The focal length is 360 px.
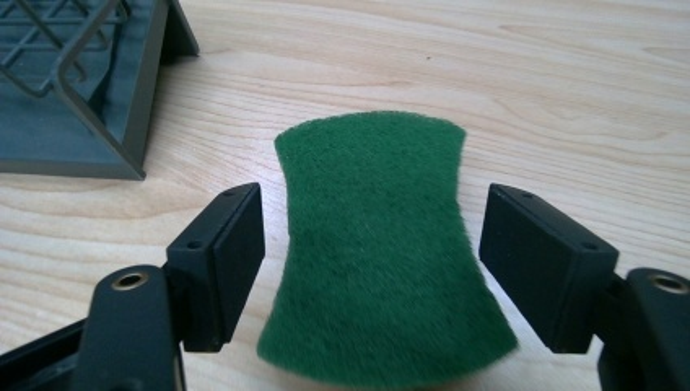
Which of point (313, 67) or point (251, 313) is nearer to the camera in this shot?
point (251, 313)

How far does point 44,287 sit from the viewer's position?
14.6cm

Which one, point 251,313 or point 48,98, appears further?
point 48,98

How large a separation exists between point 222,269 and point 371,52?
172mm

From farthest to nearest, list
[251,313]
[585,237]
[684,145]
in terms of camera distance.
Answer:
[684,145]
[251,313]
[585,237]

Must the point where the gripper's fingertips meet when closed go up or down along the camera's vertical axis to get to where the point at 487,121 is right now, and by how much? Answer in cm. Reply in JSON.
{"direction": "up", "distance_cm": 4.3}

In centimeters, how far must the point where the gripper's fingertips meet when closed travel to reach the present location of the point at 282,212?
5.7

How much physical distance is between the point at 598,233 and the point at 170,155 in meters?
0.198

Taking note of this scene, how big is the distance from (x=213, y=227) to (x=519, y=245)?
0.069m

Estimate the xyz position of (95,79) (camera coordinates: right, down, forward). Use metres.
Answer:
(-0.117, -0.054, 0.165)

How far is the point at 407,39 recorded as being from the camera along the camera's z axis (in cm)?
21.1

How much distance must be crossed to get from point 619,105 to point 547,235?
150 mm

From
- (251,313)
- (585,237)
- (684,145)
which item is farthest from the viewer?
(684,145)

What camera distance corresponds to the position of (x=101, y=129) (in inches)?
5.60

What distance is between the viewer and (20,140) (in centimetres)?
16.7

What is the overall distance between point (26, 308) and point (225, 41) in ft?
0.564

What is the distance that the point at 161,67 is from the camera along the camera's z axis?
0.213 meters

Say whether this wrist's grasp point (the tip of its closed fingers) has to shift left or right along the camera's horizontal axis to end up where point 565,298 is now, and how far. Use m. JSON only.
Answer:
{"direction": "right", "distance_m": 0.034}

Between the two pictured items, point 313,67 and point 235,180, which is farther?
point 313,67

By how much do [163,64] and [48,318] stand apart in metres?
0.149

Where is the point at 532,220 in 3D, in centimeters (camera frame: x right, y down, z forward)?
(4.2, 0.6, 7.8)

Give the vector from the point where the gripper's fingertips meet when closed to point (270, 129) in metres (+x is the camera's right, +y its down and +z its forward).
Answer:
(-0.047, -0.040, 0.070)

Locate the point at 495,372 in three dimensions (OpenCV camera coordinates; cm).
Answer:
(5.2, 6.1, 12.2)

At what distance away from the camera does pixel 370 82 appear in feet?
0.640

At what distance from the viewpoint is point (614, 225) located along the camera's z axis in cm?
14.5

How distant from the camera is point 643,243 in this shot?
0.460ft

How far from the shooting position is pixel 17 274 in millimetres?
150
